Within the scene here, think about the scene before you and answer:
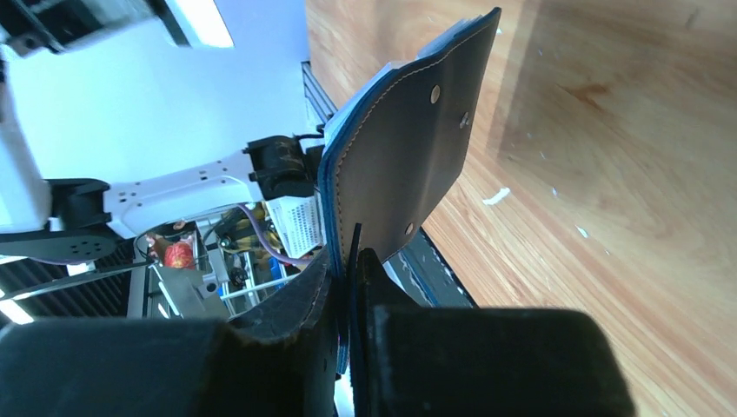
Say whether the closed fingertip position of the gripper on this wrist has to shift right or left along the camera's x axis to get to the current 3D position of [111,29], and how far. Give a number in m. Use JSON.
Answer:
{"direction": "left", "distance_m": 0.137}

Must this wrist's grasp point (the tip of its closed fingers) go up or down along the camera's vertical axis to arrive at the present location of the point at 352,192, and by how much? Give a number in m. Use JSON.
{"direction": "up", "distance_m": 0.023}

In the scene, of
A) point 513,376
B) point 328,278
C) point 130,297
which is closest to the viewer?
point 513,376

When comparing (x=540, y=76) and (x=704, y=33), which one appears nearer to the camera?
(x=704, y=33)

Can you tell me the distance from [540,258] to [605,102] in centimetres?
10.3

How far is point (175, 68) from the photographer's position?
2.280 feet

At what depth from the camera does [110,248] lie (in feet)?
1.614

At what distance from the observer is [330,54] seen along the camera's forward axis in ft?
1.861

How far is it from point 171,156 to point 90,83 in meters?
0.195

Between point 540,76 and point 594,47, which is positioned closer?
point 594,47

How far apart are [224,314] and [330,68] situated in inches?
30.86

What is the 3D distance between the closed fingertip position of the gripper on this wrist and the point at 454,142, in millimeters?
91

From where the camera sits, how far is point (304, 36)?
742 mm

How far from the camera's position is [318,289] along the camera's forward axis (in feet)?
0.325

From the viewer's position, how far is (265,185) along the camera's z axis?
52.0 cm

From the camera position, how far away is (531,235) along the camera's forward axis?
0.768 feet

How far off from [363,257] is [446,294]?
0.901ft

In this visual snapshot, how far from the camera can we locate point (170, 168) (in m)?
0.819

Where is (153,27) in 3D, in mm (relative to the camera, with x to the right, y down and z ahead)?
(-367, -311, 641)

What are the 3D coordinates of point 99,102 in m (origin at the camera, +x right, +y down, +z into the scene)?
(-0.492, -0.194, 0.685)

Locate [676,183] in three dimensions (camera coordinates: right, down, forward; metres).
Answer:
(0.122, -0.009, 0.145)

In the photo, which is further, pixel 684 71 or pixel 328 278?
pixel 684 71

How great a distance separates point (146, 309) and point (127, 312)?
373 mm

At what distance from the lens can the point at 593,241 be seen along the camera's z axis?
0.190 m

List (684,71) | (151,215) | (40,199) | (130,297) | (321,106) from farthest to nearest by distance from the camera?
(130,297), (321,106), (151,215), (40,199), (684,71)

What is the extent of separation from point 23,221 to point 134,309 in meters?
5.038

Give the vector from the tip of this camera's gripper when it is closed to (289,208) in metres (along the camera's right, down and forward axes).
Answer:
(-0.201, -0.011, 0.883)
